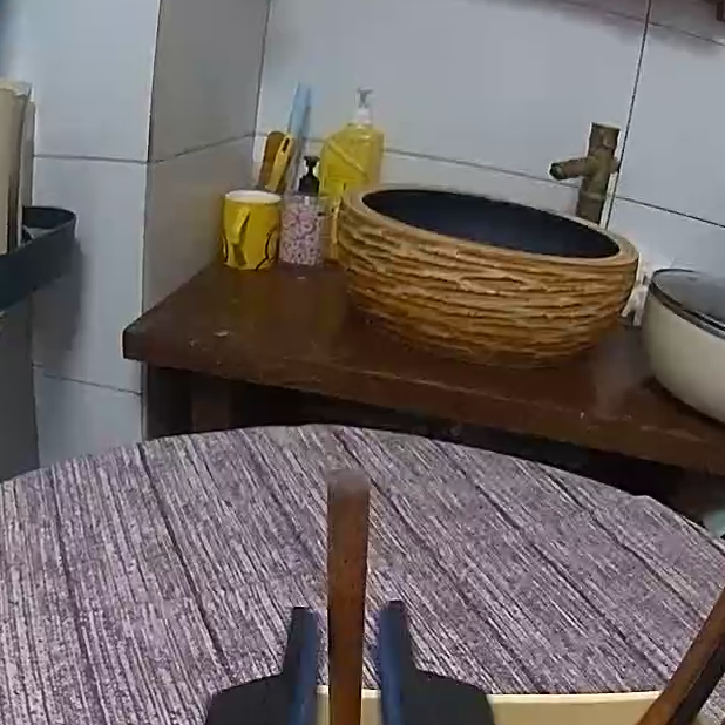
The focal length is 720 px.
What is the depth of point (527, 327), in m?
0.75
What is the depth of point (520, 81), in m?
0.99
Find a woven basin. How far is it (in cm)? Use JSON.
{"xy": [463, 275], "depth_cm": 72.8}
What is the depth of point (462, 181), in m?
1.08
